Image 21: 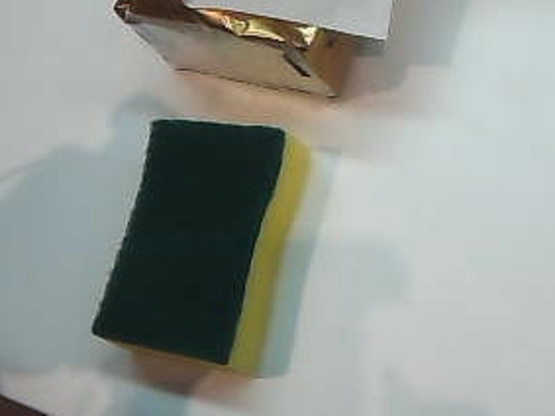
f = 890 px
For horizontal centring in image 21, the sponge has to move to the right.
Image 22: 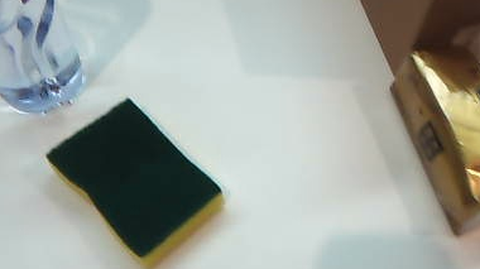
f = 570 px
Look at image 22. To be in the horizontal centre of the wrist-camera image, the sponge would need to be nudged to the right.
